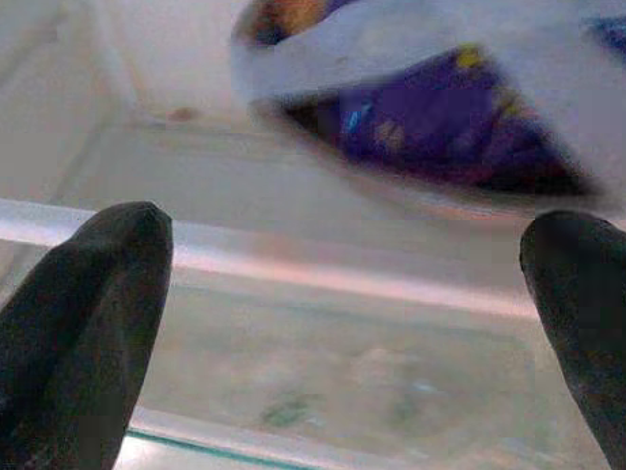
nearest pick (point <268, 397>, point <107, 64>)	Point <268, 397>
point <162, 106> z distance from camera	44 cm
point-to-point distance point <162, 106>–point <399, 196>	36 cm
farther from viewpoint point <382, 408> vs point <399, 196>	Point <382, 408>
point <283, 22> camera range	17 cm
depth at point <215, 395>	35 cm
